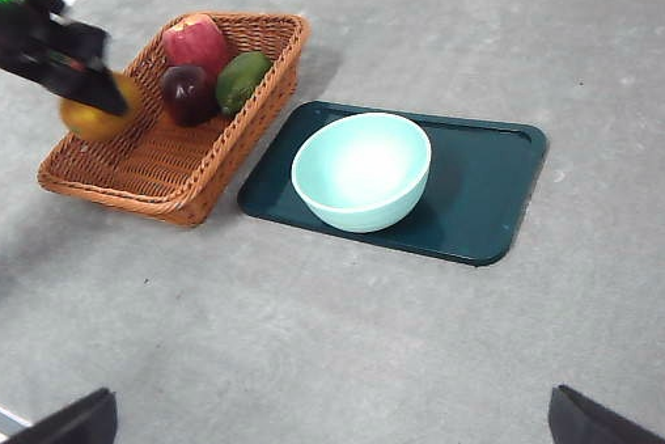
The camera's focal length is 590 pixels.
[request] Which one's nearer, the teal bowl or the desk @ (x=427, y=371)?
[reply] the desk
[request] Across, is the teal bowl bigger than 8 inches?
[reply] no
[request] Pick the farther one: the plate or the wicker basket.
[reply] the wicker basket
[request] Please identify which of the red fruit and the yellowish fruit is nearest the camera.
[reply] the yellowish fruit
